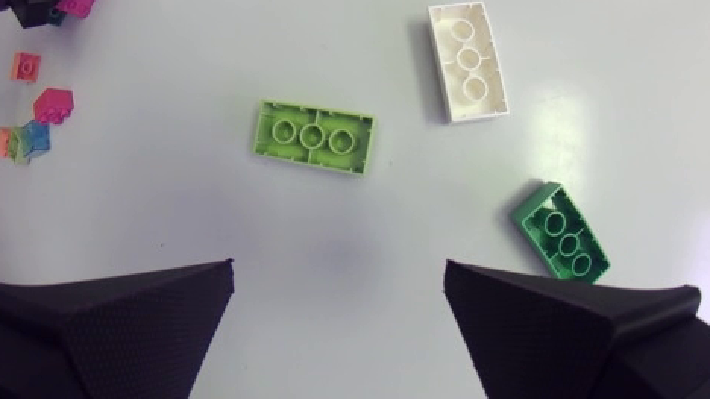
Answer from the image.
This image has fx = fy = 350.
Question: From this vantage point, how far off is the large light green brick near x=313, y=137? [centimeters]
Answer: 18.7 centimetres

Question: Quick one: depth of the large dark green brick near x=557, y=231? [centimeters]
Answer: 16.3 centimetres

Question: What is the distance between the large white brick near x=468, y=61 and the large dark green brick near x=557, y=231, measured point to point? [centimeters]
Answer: 10.2 centimetres

